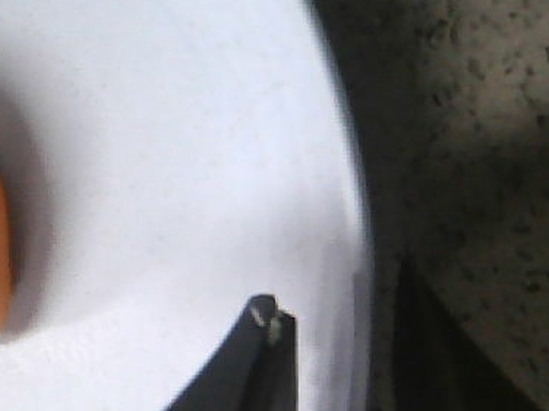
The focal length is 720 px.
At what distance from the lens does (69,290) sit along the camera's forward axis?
0.178 meters

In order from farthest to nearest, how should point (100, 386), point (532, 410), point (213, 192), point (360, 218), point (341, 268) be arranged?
point (100, 386)
point (213, 192)
point (341, 268)
point (360, 218)
point (532, 410)

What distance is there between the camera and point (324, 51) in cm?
10.2

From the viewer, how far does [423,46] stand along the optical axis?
0.126 m

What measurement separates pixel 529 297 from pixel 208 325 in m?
0.066

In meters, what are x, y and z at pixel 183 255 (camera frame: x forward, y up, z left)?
(0.157, -0.010, 0.019)

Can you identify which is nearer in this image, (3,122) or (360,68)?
(360,68)

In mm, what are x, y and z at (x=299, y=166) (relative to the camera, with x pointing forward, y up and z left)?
(130, 7, -5)

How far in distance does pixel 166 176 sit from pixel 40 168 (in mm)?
41

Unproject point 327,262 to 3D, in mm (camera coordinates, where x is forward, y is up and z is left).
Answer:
(130, -10, -9)

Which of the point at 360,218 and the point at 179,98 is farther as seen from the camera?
the point at 179,98

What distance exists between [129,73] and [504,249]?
0.282 ft

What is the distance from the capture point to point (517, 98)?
120 mm

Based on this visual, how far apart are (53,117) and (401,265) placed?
0.091 metres

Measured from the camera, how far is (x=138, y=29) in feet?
0.499

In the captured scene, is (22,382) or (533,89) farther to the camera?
(22,382)

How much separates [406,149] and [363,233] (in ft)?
0.105

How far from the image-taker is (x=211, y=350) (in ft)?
0.512

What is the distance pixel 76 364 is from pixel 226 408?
107mm

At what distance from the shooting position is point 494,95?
0.398 ft

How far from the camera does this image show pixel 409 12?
0.127m

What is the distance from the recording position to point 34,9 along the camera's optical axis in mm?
168

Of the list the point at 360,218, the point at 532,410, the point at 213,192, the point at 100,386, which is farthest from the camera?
the point at 100,386
